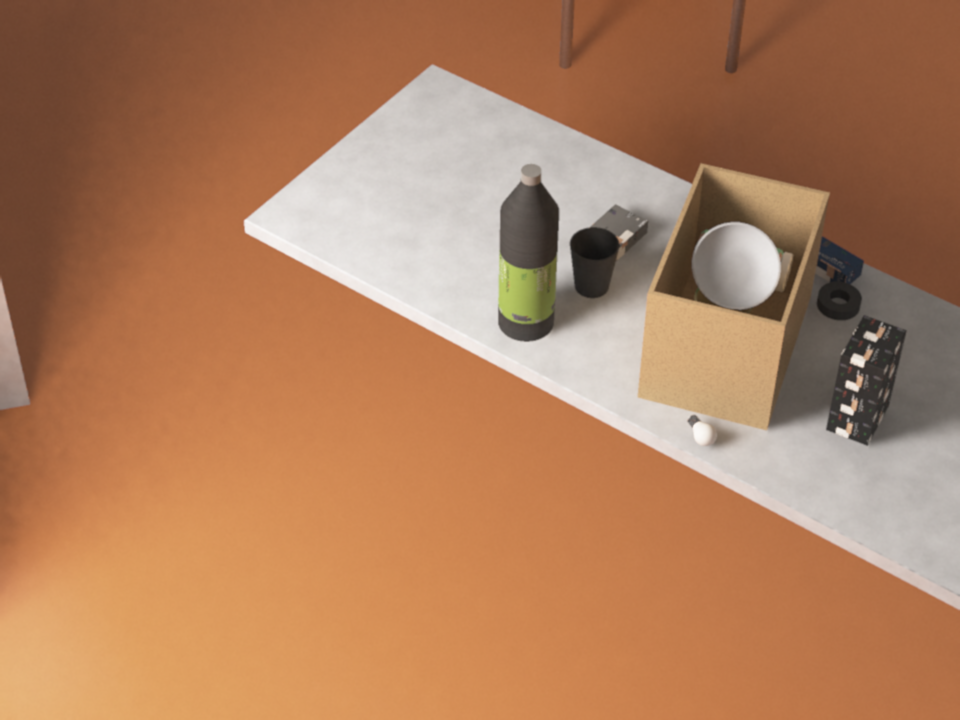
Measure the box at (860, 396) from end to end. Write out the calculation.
Real span ≈ 18.6 cm
Edges: (851, 439), (879, 320)
Apparent span = √((879 − 851)² + (439 − 320)²) = 122 px
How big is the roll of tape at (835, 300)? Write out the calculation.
Real span ≈ 6.8 cm
Edges: (817, 297), (860, 304)
Apparent span = √((860 − 817)² + (304 − 297)²) = 44 px
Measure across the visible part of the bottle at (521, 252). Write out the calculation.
Real span ≈ 8.6 cm
Edges: (499, 252), (557, 253)
Apparent span = √((557 − 499)² + (253 − 252)²) = 58 px
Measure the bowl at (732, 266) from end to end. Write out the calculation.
Real span ≈ 12.9 cm
Edges: (692, 266), (779, 266)
Apparent span = 779 − 692 = 87 px
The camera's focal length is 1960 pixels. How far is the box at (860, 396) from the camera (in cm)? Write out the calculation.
Depth = focal length × real span / apparent span = 1960 × 18.6 / 122 = 298.8 cm
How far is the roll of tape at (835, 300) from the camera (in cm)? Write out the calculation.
Depth = focal length × real span / apparent span = 1960 × 6.8 / 44 = 302.9 cm
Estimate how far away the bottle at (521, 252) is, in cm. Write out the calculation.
Depth = focal length × real span / apparent span = 1960 × 8.6 / 58 = 290.6 cm
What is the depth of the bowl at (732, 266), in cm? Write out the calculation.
Depth = focal length × real span / apparent span = 1960 × 12.9 / 87 = 290.6 cm
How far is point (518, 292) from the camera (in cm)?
296.2
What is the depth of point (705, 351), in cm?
284.0
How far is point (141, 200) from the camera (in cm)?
417.6
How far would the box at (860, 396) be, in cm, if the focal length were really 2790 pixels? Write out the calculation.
Depth = focal length × real span / apparent span = 2790 × 18.6 / 122 = 425.4 cm
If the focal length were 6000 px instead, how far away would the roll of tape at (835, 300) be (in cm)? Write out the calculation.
Depth = focal length × real span / apparent span = 6000 × 6.8 / 44 = 927.3 cm
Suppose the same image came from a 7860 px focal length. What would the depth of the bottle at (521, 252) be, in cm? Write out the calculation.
Depth = focal length × real span / apparent span = 7860 × 8.6 / 58 = 1165.4 cm
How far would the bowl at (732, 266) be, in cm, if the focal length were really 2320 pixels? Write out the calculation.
Depth = focal length × real span / apparent span = 2320 × 12.9 / 87 = 344.0 cm
